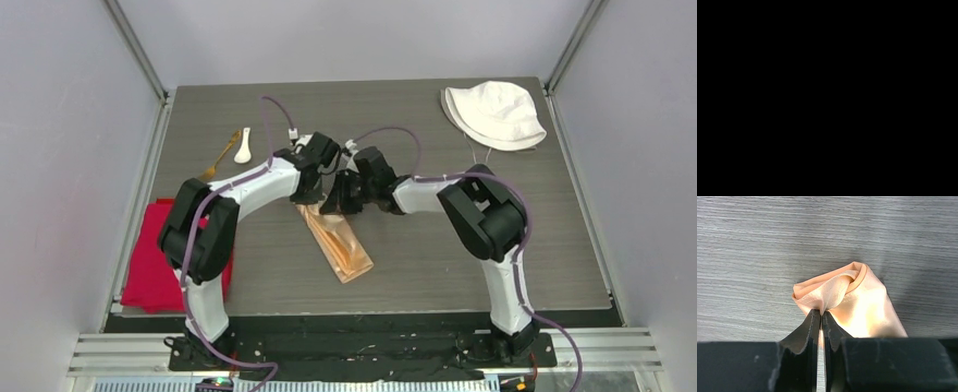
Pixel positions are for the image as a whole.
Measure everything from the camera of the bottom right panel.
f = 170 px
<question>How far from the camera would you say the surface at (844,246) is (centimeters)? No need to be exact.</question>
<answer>15 centimeters</answer>
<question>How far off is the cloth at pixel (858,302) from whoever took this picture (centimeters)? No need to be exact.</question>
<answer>15 centimeters</answer>
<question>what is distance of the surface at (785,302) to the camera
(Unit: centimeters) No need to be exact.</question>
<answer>18 centimeters</answer>
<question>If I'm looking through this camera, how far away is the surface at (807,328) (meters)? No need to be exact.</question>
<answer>0.10 meters</answer>
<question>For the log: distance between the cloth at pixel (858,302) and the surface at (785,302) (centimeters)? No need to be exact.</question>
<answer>8 centimeters</answer>
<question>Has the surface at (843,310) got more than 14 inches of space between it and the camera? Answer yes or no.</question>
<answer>no</answer>
